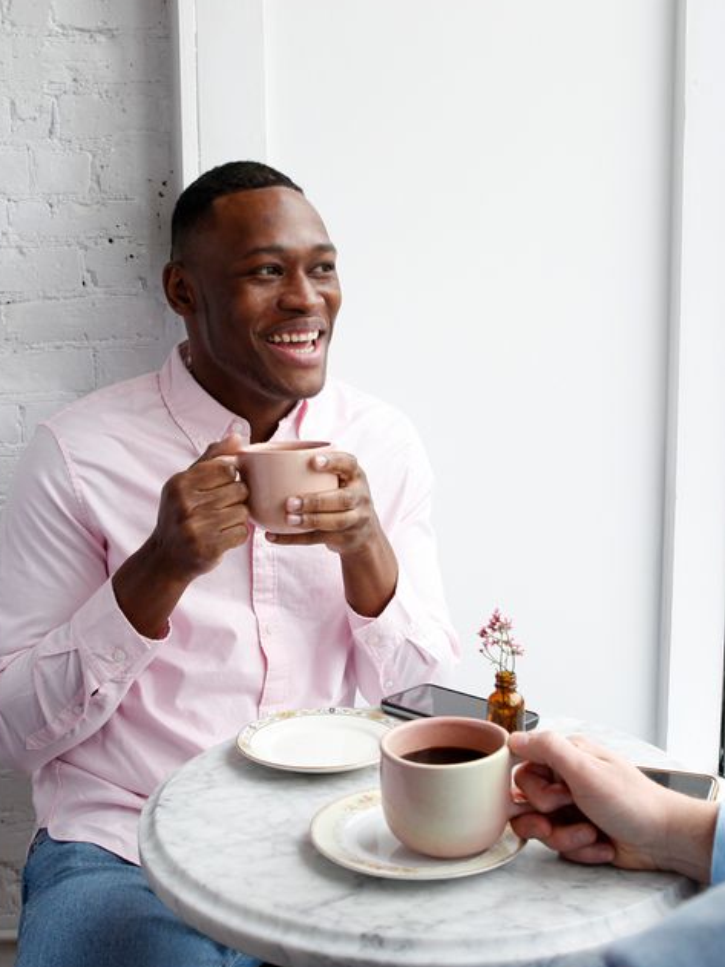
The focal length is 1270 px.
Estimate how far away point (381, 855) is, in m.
1.141
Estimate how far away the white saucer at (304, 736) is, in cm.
139.6
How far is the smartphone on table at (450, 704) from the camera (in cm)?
146.7
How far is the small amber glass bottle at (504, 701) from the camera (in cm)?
137.8
